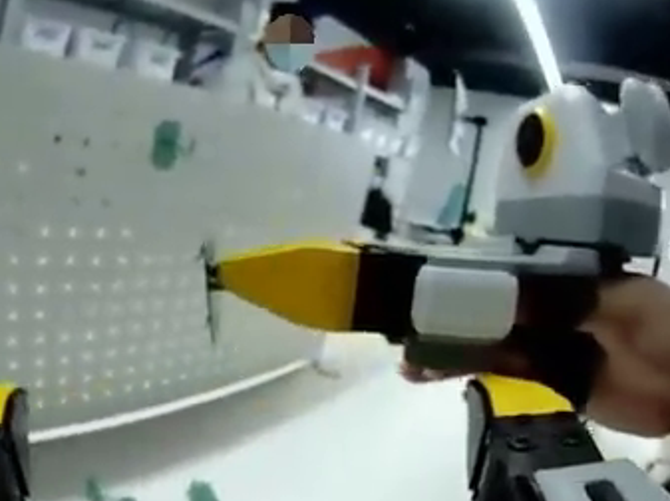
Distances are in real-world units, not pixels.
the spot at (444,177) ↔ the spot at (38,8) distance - 4.60 metres
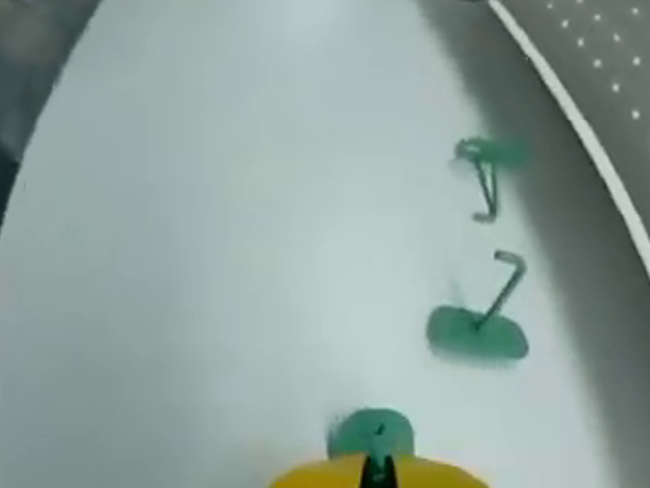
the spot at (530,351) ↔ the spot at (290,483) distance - 0.13 metres
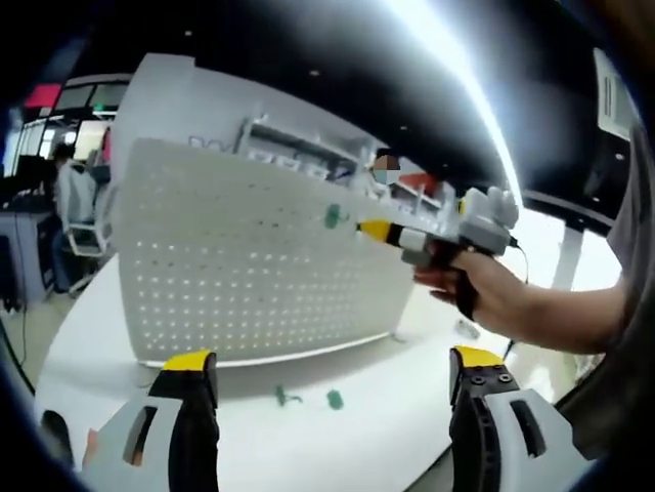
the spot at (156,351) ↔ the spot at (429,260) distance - 0.44 metres
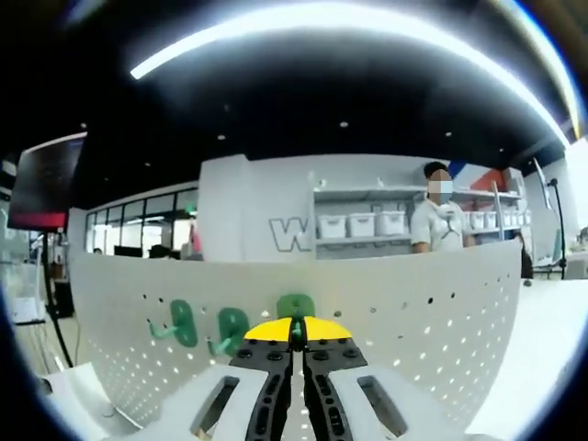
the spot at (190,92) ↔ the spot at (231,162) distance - 1.38 metres
